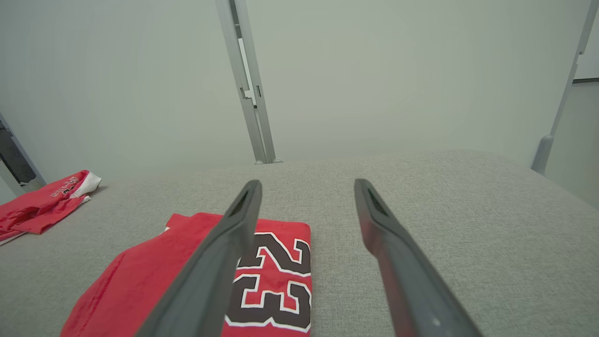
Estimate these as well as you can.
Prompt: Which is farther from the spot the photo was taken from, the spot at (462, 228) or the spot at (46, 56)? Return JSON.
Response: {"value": "spot at (46, 56)"}

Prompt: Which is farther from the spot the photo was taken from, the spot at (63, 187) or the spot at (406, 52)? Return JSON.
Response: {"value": "spot at (406, 52)"}

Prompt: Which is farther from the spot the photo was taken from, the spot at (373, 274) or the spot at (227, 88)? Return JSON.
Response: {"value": "spot at (227, 88)"}

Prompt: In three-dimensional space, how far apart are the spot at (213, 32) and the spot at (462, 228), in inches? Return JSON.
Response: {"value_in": 30.5}

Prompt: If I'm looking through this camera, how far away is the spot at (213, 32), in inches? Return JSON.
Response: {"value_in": 26.8}

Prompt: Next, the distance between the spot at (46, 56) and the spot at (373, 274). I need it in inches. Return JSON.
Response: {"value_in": 46.1}

